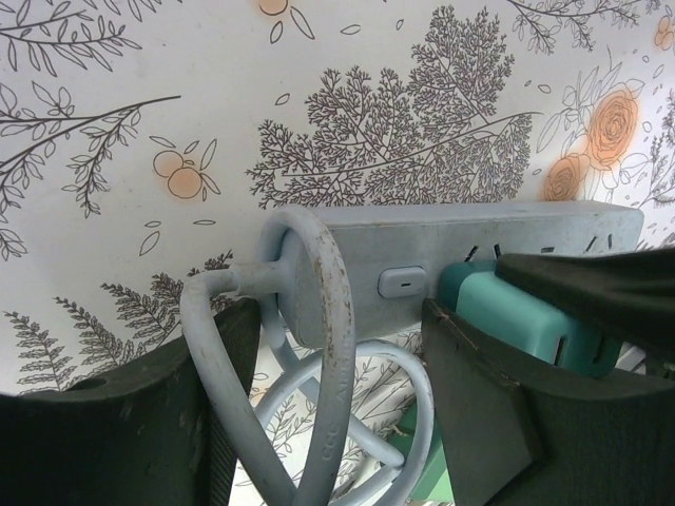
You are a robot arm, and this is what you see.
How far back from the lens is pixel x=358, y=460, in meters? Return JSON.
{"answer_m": 0.206}
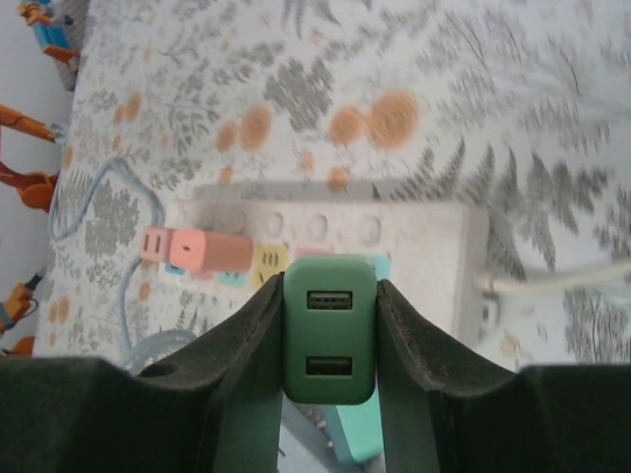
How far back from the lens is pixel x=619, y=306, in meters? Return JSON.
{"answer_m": 0.201}
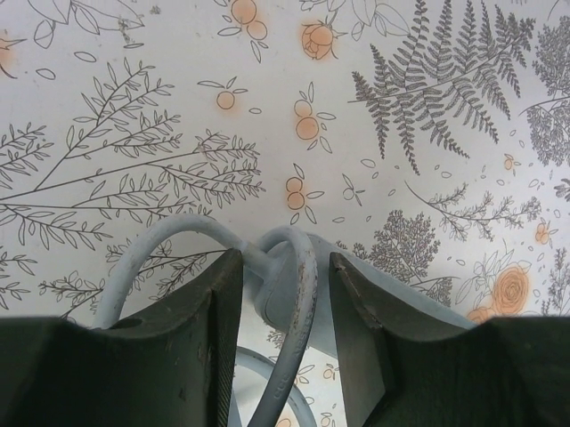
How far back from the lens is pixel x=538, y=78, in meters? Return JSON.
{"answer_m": 0.244}
